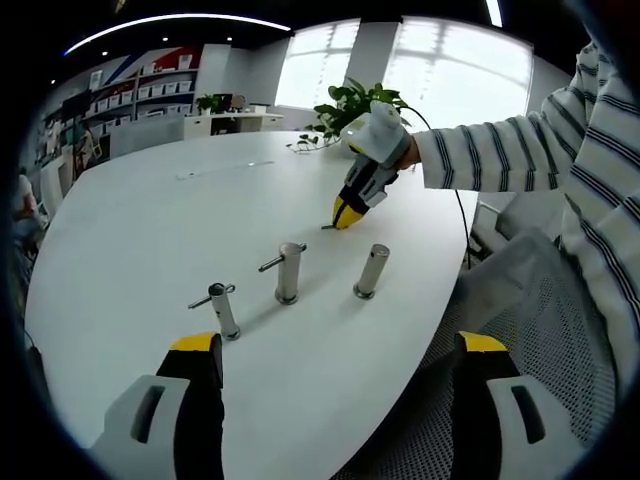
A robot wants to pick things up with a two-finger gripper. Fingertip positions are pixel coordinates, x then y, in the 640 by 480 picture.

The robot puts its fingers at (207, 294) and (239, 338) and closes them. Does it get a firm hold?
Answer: Yes

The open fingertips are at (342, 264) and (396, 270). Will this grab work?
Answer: Yes

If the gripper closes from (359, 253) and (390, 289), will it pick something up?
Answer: Yes

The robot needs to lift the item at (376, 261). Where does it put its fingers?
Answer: [[355, 263], [389, 278]]

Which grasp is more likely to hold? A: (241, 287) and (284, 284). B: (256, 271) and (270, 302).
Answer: B

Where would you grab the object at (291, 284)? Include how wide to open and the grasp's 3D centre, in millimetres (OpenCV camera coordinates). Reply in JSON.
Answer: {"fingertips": [[265, 259], [313, 287]], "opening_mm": 58, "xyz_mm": [-43, 27, 199]}

